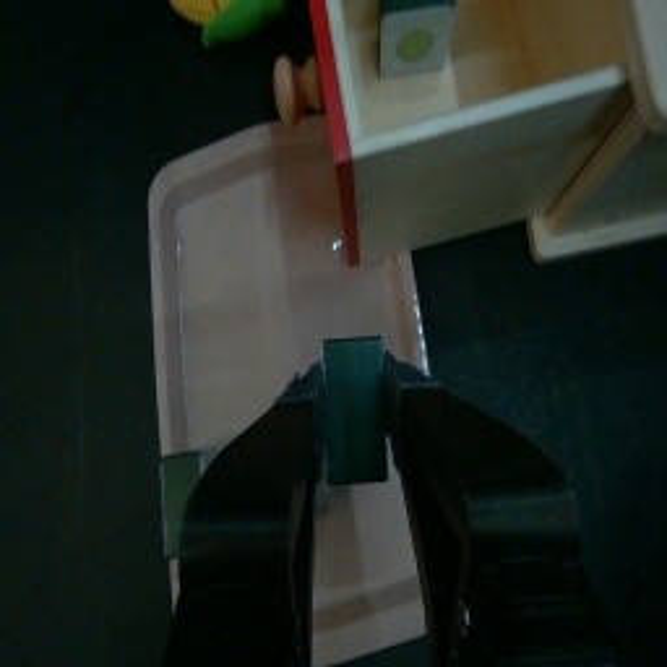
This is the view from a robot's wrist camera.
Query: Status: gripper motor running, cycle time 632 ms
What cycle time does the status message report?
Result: 632 ms
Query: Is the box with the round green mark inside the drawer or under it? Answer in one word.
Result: Inside
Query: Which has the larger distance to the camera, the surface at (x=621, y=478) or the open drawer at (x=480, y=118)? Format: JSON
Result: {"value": "surface at (x=621, y=478)"}
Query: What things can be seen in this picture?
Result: Gripper, green blocks, tray, wooden drawer, small box, yellow and green toy
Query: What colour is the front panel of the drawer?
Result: The front panel of the drawer is red.
